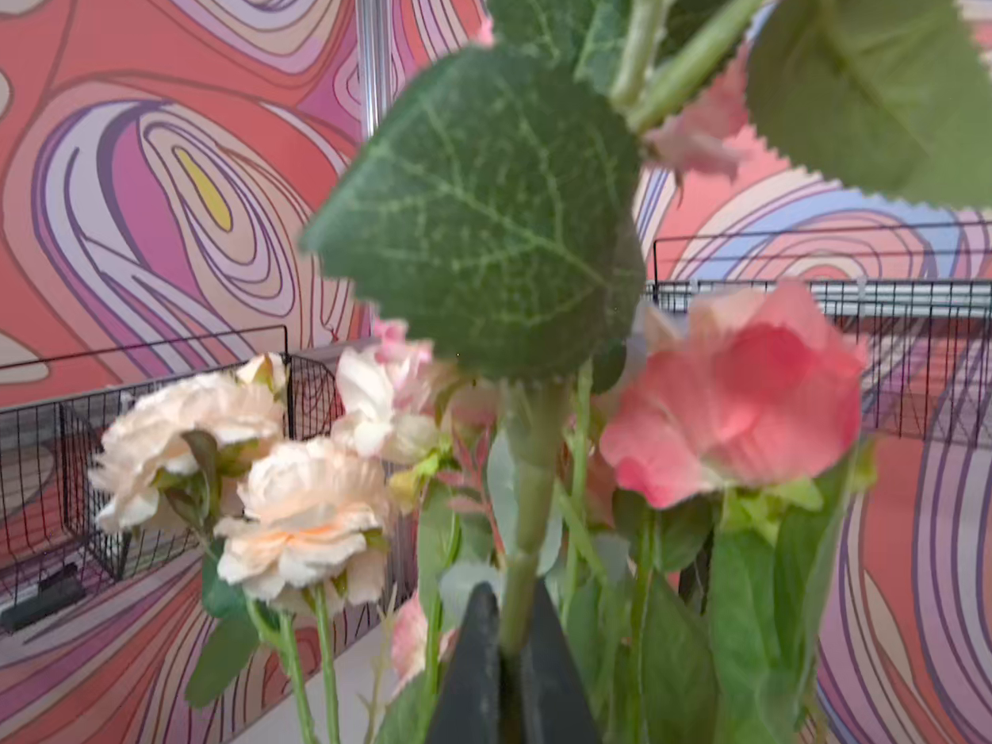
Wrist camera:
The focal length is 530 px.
(1) Estimate the camera's range to the cream rose seen at 312,490.
Solution: I'd say 215 mm.
(2) Width of the cream rose seen at 312,490 please.
Solution: Around 67 mm, I'd say.
(3) Straight-line distance, the cream rose seen at 312,490 to the flower stem seen at 281,642?
Solution: I'd say 59 mm.
